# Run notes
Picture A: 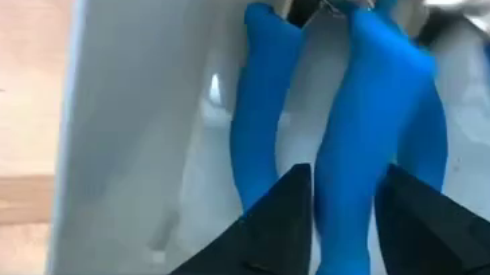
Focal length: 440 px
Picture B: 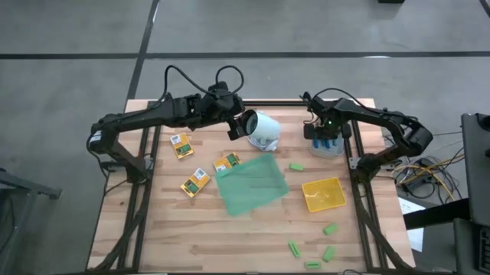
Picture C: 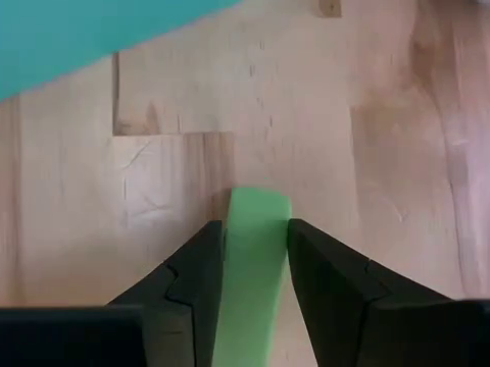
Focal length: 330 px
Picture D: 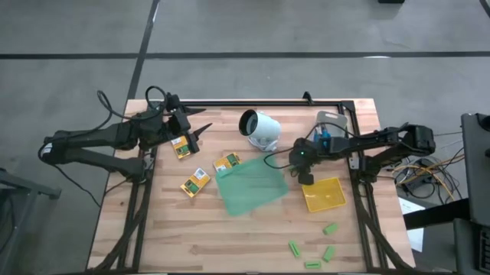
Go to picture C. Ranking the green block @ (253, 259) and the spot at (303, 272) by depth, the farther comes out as the green block @ (253, 259).
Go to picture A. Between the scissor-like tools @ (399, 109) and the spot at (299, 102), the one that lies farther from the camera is the spot at (299, 102).
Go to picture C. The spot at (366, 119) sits 13 centimetres from the camera.
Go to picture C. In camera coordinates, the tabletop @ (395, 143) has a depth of 13 centimetres.
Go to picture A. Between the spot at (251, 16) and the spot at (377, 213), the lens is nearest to the spot at (377, 213).
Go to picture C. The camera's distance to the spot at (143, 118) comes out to 12 centimetres.
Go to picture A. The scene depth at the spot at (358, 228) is 10 centimetres.
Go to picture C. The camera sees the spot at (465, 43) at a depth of 14 centimetres.
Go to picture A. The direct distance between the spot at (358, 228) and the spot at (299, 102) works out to 6 centimetres.
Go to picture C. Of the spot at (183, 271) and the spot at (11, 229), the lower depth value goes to the spot at (183, 271).
